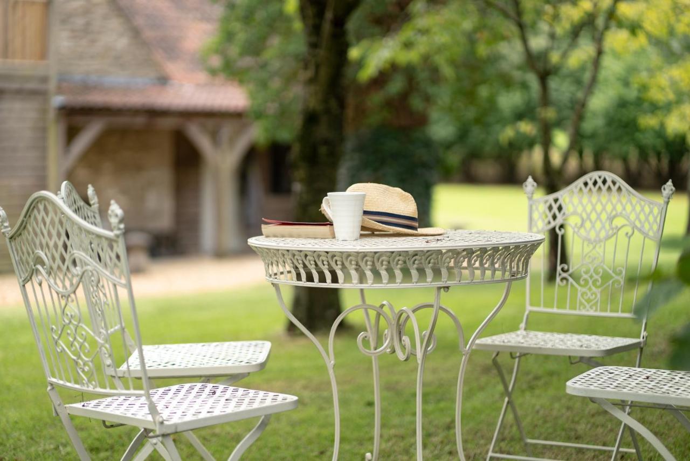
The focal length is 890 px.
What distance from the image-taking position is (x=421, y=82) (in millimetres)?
12078

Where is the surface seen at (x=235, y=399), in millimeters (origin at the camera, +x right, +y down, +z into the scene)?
(-323, 496, 2607)

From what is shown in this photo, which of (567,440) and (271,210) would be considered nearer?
(567,440)

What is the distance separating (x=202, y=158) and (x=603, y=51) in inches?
313

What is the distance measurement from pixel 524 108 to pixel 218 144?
13.3 meters

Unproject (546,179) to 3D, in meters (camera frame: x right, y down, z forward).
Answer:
(2.14, -0.54, 9.41)

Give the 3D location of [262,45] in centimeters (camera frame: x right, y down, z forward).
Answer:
(-113, -255, 1224)

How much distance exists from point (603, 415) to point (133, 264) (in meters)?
9.38

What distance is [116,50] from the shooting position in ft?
46.0

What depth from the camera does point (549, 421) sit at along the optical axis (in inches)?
172

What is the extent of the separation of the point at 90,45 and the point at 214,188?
10.2 feet

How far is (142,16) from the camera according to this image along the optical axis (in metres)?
15.9

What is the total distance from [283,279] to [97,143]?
12.0m

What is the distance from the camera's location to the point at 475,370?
5.69m

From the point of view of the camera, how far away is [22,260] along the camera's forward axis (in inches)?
105

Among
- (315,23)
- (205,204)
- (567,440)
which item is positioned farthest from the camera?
(205,204)

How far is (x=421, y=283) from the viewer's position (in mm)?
2740

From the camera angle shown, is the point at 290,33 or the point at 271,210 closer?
the point at 290,33

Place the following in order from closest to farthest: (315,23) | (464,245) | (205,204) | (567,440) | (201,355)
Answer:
(464,245) < (201,355) < (567,440) < (315,23) < (205,204)

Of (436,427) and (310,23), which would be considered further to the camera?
(310,23)

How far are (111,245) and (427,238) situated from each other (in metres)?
1.17

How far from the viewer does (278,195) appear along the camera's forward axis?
1609cm

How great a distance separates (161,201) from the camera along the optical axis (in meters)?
14.6
